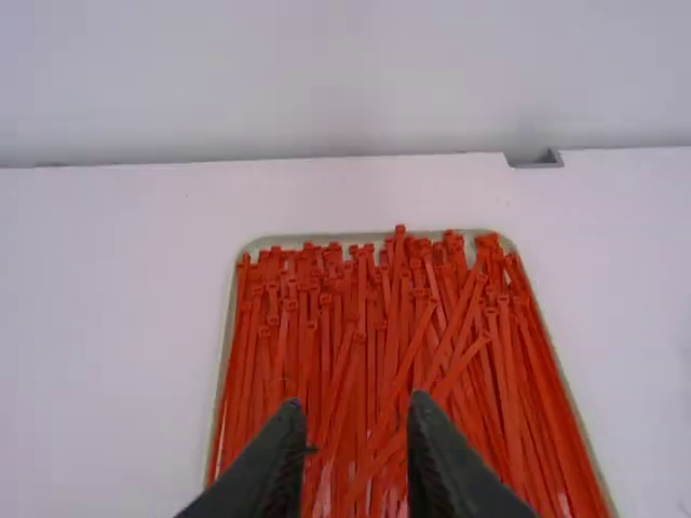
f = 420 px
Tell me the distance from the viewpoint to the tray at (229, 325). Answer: 0.342 meters.
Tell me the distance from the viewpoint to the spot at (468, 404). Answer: 0.298 meters.
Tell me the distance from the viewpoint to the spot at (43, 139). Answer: 0.472 meters.
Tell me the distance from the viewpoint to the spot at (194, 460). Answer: 0.283 meters.
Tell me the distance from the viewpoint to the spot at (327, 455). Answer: 0.277 meters.
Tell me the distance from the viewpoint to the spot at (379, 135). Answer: 0.498 meters.
